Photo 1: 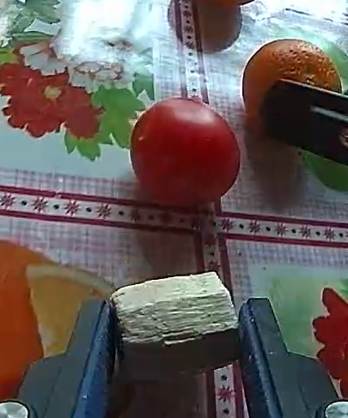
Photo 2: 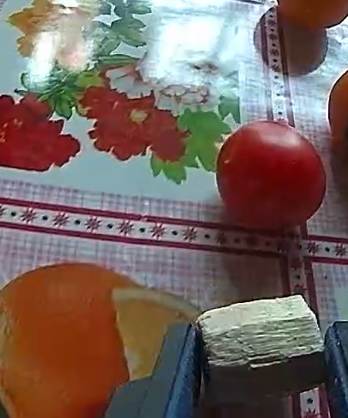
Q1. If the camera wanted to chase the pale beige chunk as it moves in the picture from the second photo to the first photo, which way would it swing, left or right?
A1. left

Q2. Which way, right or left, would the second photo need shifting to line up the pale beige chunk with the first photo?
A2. left

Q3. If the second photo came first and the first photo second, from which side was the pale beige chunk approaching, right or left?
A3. right

